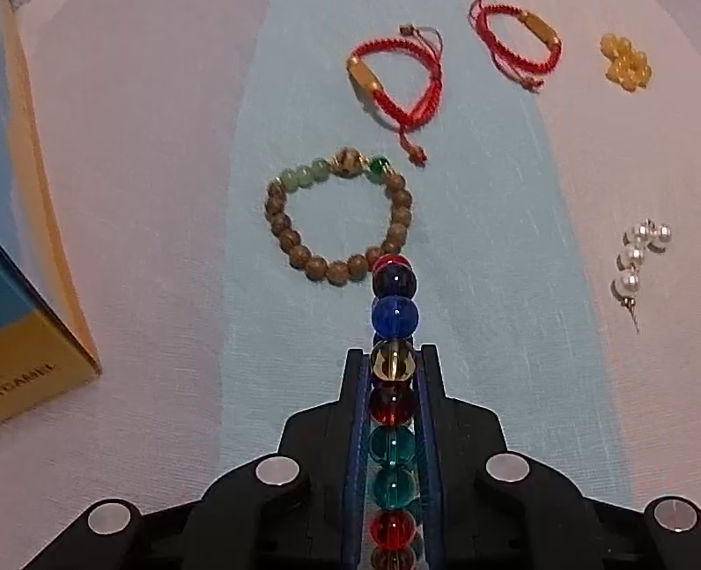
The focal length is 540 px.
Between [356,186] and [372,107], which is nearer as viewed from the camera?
[356,186]

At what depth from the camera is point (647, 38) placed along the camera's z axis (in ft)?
1.005

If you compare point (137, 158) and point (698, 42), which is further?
point (698, 42)

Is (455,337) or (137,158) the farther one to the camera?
(137,158)

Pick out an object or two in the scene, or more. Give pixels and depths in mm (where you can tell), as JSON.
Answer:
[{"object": "multicoloured glass bead bracelet", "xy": [393, 317]}, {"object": "striped bed sheet", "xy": [181, 84], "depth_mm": 258}]

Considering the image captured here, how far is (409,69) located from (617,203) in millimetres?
127

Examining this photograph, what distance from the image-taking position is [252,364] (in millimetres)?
189

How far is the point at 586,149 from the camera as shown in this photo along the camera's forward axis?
24.2 cm

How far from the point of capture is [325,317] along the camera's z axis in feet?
0.650

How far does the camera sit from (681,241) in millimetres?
218

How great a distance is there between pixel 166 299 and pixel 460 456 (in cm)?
14.8

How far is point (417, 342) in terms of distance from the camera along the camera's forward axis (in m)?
0.195

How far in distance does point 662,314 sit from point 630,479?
0.237 feet

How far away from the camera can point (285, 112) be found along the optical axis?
0.247 m

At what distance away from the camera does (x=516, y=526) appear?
0.225ft

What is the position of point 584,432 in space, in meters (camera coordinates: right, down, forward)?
(0.084, 0.055, 0.179)

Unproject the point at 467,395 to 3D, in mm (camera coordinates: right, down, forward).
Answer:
(41, 39, 186)

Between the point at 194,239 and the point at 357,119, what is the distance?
0.095 m
